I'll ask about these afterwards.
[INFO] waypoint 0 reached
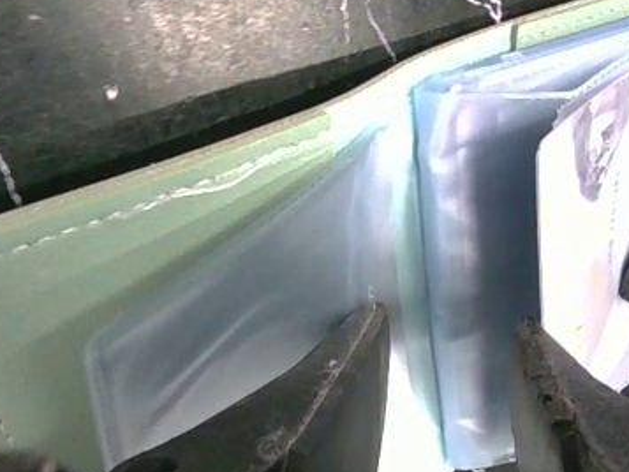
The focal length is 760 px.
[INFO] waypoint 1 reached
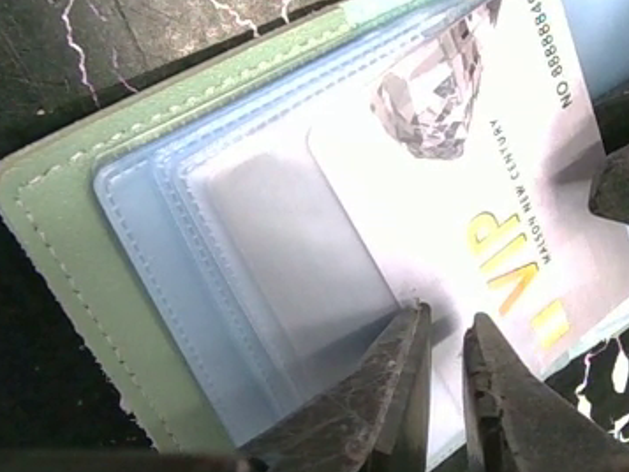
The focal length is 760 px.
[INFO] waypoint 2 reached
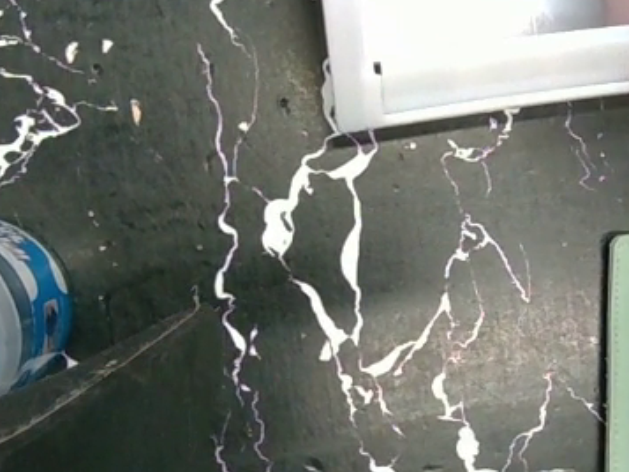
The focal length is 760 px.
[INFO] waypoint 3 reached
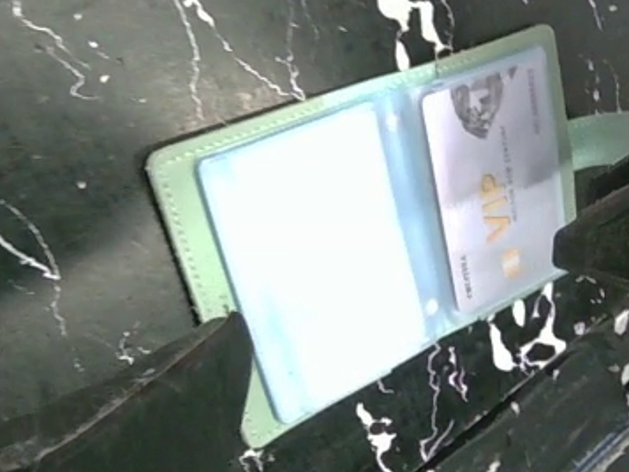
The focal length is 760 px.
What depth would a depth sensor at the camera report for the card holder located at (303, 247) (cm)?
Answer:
24.9
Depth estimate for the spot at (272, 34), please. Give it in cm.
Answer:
23.6
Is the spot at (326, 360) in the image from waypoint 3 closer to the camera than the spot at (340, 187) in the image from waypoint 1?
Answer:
No
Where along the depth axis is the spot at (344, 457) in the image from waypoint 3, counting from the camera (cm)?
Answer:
28.9
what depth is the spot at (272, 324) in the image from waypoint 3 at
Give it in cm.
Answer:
25.2
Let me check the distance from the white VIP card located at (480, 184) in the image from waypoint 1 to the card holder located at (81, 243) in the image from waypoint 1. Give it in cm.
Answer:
7.0
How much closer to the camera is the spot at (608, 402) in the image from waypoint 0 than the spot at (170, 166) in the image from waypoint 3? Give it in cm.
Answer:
13.5
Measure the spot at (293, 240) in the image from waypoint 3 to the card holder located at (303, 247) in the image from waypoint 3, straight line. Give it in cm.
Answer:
0.5
